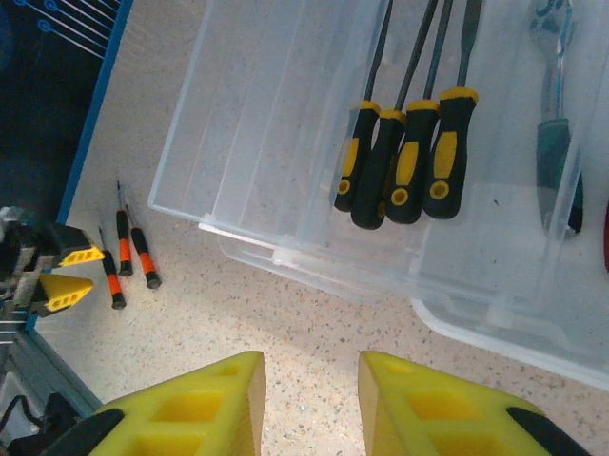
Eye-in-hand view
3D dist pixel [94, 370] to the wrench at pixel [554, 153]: 538mm
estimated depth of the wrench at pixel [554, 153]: 201mm
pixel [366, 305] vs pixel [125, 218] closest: pixel [366, 305]
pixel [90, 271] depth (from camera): 533mm
